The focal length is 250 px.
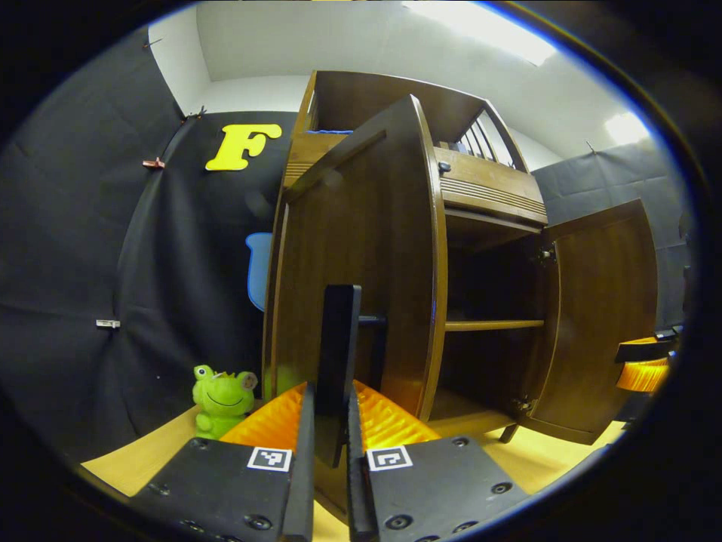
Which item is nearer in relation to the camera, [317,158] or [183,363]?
[317,158]

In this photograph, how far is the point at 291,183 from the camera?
37.1 centimetres

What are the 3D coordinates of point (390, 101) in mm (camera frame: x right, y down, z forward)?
(135, -684, 663)

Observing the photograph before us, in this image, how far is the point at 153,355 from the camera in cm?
57.9

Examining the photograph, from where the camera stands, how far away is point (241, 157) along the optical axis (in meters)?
0.81

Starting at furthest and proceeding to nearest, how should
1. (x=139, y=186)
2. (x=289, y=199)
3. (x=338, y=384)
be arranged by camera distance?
1. (x=139, y=186)
2. (x=289, y=199)
3. (x=338, y=384)

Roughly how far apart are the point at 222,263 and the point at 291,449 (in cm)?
81.9

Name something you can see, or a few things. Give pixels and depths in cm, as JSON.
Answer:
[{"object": "green frog toy", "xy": [221, 400], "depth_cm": 35.9}]

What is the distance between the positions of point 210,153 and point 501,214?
1076 mm

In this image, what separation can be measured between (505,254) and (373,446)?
0.66 m

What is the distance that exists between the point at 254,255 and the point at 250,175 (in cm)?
37.5

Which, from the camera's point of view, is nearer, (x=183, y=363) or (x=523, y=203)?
(x=523, y=203)

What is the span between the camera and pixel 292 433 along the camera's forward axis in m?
0.07

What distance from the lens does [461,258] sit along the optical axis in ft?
2.50

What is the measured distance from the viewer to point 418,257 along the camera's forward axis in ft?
0.47

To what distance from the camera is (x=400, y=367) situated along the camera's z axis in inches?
5.47

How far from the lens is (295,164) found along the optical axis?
15.00 inches

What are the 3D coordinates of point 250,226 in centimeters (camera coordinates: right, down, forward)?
(-38.6, -18.5, 78.0)
